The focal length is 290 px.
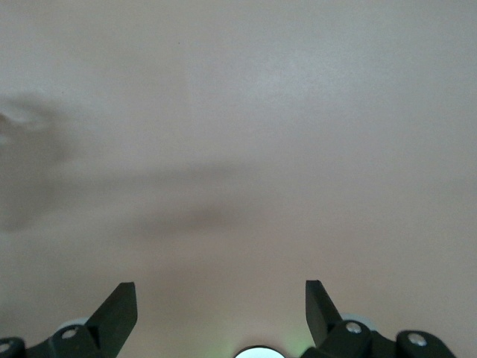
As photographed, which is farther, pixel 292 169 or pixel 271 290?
pixel 271 290

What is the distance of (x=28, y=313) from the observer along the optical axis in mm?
672

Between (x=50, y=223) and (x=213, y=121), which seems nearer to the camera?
(x=213, y=121)

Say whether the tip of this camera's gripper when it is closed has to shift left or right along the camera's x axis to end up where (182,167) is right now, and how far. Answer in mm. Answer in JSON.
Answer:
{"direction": "left", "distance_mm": 105}

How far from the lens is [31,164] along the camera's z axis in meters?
0.59

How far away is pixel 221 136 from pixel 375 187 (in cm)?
32.3

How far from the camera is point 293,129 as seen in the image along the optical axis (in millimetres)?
556

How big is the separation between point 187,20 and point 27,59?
1.045 ft

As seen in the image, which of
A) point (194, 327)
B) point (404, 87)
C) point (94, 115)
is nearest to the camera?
point (404, 87)

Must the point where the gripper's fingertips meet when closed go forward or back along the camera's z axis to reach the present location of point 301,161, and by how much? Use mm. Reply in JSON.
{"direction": "forward", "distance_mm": 405}

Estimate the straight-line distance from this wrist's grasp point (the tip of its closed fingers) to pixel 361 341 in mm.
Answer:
85

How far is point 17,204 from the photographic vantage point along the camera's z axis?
61.3 centimetres

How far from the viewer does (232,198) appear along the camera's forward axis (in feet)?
1.95

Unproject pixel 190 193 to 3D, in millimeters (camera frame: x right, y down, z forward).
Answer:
(-103, 29, 594)

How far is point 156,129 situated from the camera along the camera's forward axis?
0.57 m

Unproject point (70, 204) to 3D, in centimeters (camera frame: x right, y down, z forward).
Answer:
(-36.1, 5.2, 60.8)

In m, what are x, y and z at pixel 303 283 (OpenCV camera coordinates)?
(0.137, 0.225, 0.629)

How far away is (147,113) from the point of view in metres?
0.56

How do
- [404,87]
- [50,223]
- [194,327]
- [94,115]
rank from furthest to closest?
1. [194,327]
2. [50,223]
3. [94,115]
4. [404,87]

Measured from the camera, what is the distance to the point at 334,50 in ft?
1.71

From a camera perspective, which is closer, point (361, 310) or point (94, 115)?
point (94, 115)

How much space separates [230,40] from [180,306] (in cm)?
57.0

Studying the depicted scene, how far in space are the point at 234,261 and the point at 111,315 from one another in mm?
517

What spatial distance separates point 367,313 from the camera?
638mm

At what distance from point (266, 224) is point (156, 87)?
0.35 meters

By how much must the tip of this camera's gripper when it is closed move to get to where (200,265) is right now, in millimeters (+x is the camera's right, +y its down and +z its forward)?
(-75, 126, 465)

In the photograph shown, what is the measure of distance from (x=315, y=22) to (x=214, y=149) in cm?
29.4
